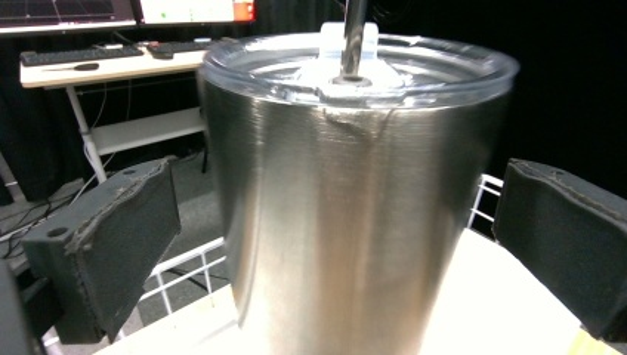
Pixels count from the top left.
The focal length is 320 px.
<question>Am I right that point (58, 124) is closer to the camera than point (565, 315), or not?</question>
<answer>nope</answer>
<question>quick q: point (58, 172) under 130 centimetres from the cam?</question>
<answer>nope</answer>
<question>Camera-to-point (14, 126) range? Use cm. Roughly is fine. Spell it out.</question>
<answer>one hundred fifty-two centimetres</answer>
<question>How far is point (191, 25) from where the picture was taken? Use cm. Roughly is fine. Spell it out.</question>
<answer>one hundred seventy-three centimetres</answer>
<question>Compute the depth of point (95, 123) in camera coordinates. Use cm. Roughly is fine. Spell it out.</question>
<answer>one hundred seventy-three centimetres</answer>
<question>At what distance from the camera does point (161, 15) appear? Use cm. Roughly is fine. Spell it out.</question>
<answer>one hundred fifty-six centimetres</answer>
